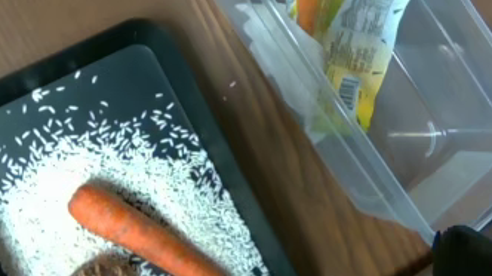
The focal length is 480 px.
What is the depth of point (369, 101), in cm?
39.7
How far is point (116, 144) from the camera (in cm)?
36.7
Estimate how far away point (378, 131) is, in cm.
42.0
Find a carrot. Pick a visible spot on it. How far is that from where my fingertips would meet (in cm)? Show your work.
Where the fingertips would meet: at (202, 254), depth ≈ 9.5 cm
Carrot: at (101, 211), depth ≈ 33.2 cm
Ahead = object depth - fingertip depth = 33.2 - 9.5 = 23.7 cm
Right of the fingertips ≈ -7.2 cm
Down from the fingertips ≈ 5.4 cm
Distance = √(ahead² + right² + down²) = √(23.7² + (-7.2)² + 5.4²) = 25.4 cm
